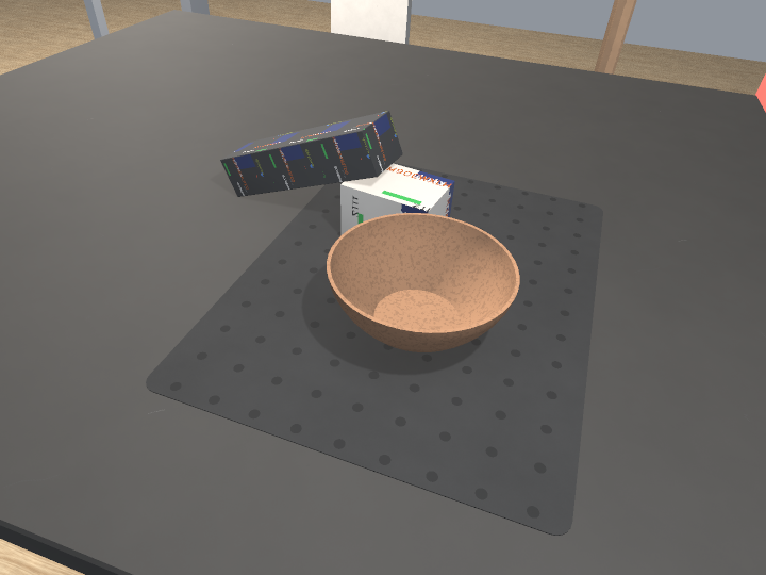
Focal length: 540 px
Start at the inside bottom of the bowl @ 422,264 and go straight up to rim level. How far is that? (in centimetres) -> 5.3 centimetres
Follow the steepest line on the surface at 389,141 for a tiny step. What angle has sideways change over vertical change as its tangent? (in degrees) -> 24 deg
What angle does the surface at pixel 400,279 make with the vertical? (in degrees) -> 45 deg
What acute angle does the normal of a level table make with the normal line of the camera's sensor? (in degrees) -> 50 deg
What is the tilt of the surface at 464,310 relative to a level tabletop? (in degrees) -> 44 deg
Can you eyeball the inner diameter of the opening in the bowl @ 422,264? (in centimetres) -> 13.4 centimetres
